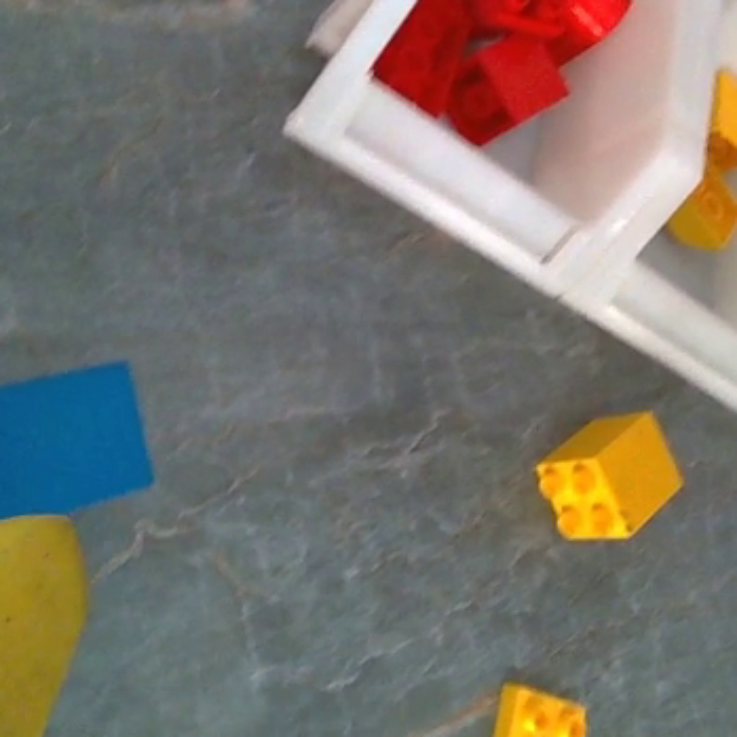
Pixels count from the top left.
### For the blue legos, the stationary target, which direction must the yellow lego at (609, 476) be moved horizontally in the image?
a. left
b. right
a

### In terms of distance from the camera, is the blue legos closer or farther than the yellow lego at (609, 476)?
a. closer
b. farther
a

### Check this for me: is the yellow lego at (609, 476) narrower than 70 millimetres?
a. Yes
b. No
a

